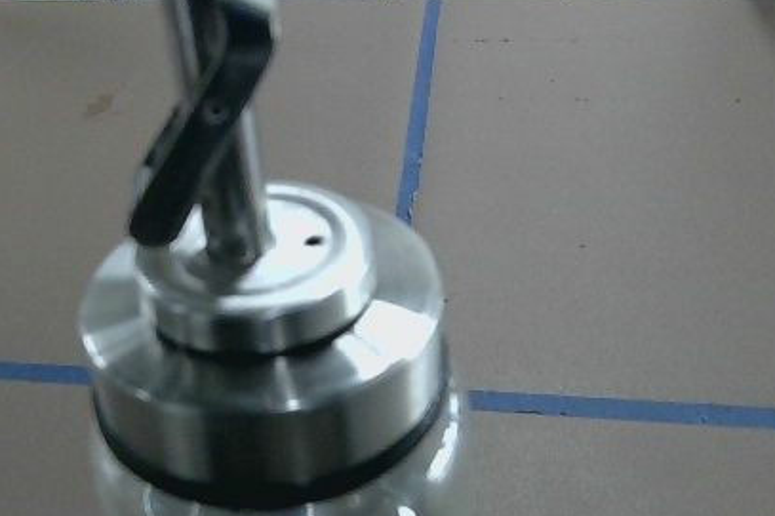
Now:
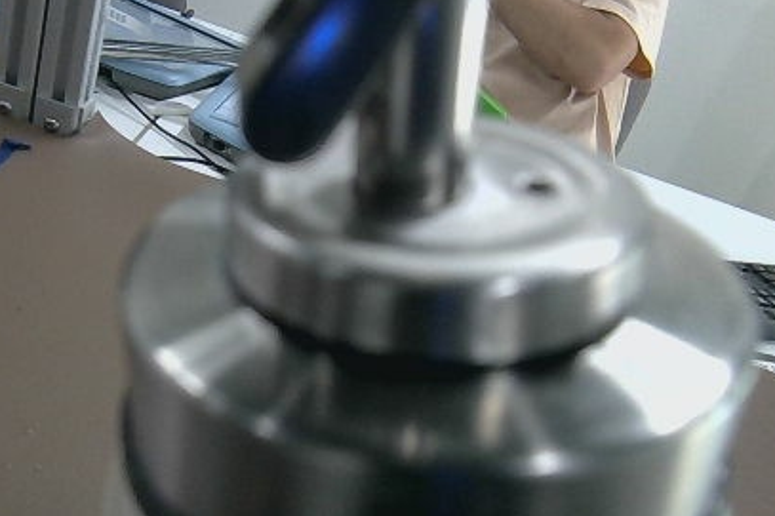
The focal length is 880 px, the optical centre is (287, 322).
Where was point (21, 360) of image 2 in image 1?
out of view
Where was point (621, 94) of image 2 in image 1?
out of view
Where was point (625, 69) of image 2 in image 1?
out of view
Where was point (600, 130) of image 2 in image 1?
out of view
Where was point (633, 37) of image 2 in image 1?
out of view
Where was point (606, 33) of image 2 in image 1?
out of view
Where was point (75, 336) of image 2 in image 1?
out of view
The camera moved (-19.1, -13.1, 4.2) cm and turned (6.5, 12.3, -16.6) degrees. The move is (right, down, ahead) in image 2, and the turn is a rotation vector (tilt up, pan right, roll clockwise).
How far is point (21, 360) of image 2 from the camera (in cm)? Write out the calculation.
Match in image 1: out of view, so can't triangulate
Depth: about 40.3 cm
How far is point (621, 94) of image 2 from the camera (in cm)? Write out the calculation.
Match in image 1: out of view, so can't triangulate
Depth: about 139.9 cm
